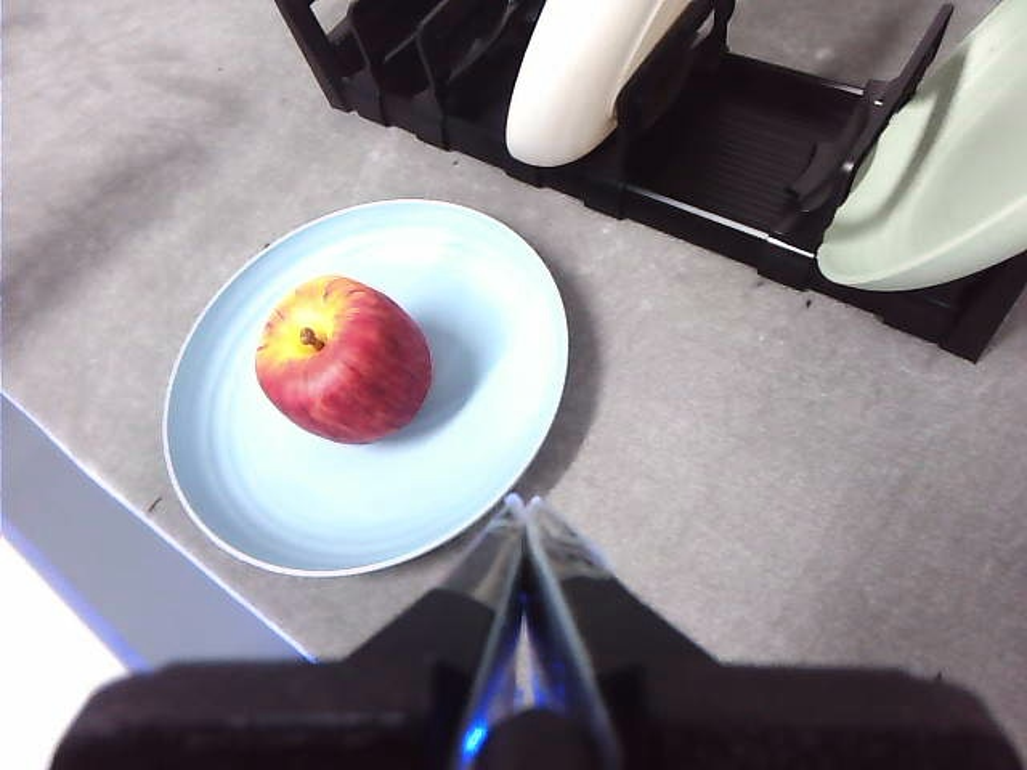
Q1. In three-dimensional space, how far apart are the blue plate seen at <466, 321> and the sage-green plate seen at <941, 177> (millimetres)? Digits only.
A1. 231

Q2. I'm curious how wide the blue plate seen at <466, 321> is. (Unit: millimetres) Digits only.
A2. 203

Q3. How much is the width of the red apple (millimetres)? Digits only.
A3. 75

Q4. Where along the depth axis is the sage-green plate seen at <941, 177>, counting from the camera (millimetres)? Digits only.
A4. 328

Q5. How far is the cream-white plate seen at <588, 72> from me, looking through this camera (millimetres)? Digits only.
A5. 276

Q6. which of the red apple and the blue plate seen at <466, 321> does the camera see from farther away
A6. blue plate

